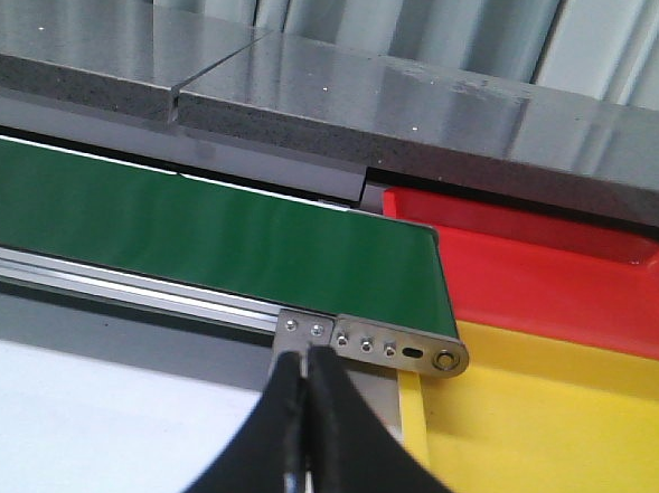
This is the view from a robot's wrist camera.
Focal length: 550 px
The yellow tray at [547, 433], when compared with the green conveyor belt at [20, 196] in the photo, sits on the right.
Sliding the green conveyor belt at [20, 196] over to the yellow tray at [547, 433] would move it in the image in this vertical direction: down.
